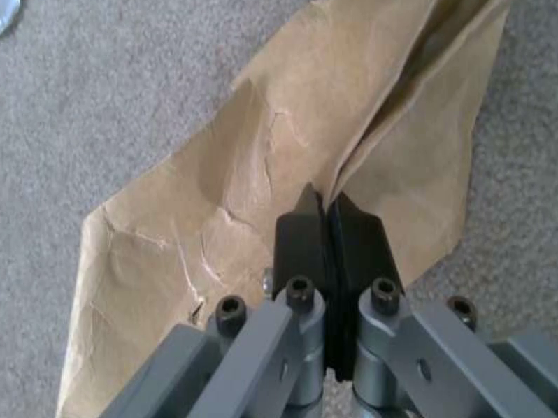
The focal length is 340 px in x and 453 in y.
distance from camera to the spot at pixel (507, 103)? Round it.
5 inches.

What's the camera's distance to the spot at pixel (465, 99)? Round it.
5 inches.

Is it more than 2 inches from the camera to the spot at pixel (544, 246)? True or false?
True.

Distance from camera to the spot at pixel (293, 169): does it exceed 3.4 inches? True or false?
True.

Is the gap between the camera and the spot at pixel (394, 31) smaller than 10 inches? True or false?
True.

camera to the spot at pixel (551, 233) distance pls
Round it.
5 inches.

